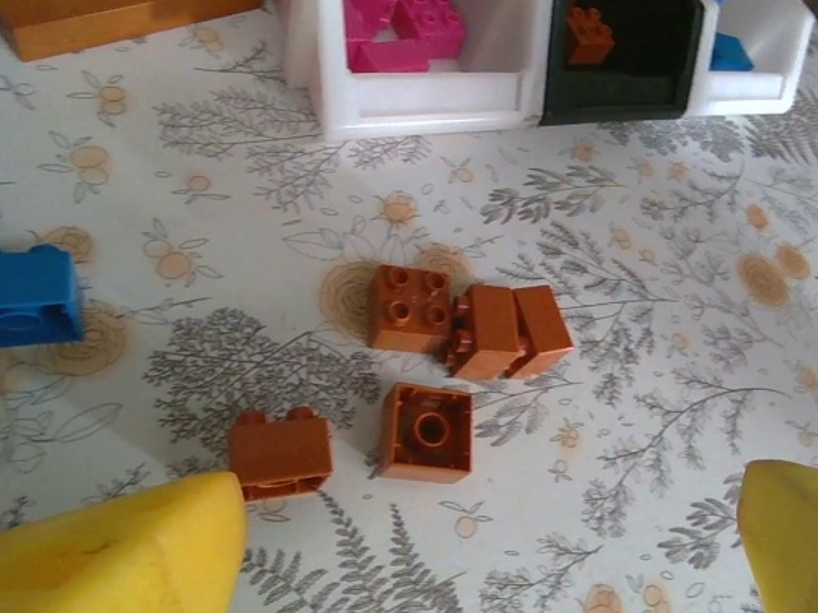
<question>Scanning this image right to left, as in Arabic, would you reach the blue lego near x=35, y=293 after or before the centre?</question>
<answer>After.</answer>
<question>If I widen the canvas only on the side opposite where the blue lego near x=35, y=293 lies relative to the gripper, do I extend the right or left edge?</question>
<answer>Right.</answer>
